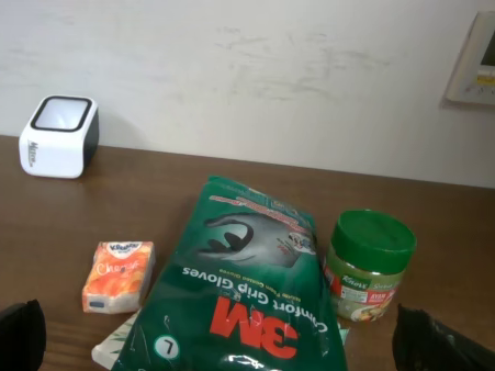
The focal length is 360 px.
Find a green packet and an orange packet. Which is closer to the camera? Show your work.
Green packet: at (234, 330), depth ≈ 22.1 cm
Orange packet: at (124, 258), depth ≈ 33.5 cm
Comparison: 22.1 < 33.5
Answer: green packet
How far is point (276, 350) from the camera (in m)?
0.22
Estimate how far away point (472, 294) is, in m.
0.37
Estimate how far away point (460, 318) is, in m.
0.34
